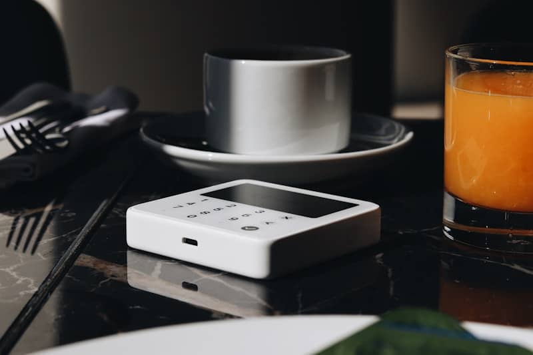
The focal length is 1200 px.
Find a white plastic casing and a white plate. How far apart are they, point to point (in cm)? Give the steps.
White plastic casing: pixel (248, 244), depth: about 51.7 cm
White plate: pixel (276, 168), depth: about 62.7 cm
Gap across the image: about 3.6 cm
Depth gap = 62.7 - 51.7 = 11.0 cm
Straight-line distance = sqrt(gap across the image^2 + depth gap^2) = sqrt(3.6^2 + 11.0^2) = 11.6 cm
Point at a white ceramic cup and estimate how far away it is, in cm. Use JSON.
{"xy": [277, 100], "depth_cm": 64.1}
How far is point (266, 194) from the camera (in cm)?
58.6
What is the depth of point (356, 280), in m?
0.522
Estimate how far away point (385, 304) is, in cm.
49.8
